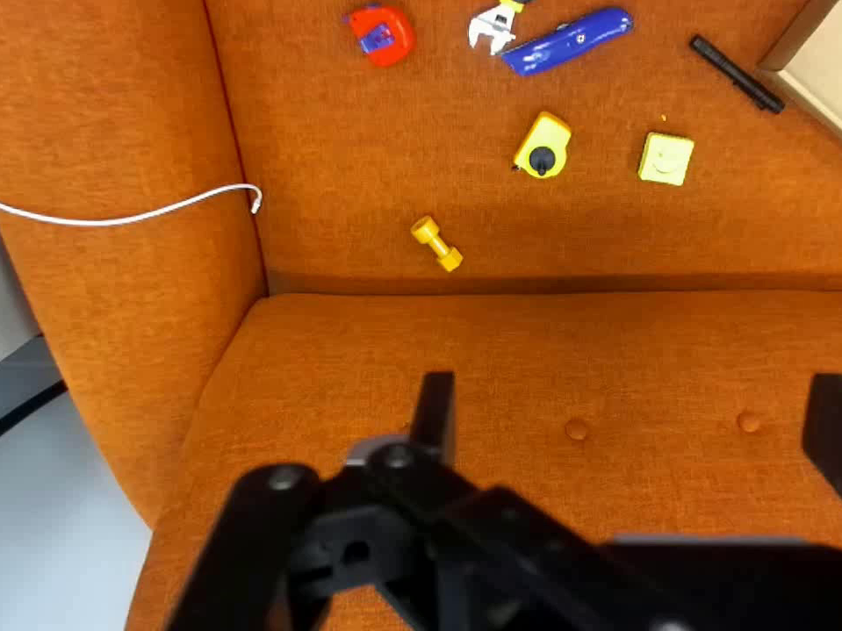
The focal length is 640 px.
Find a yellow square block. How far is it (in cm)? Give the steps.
Location: (665, 159)
Endpoints: (661, 182), (671, 135)
Span in the image = √((671 - 661)² + (182 - 135)²) = 48 px
Real span ≈ 5.3 cm
Distance = focal length · real span / span in the image = 640 · 5.3 / 48 = 70.7 cm
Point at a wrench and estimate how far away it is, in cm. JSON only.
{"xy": [492, 26], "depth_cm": 67.4}
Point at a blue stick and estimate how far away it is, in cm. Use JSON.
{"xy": [567, 41], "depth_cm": 67.0}
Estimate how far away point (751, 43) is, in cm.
69.8
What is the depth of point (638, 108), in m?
0.724
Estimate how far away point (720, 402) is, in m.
0.655
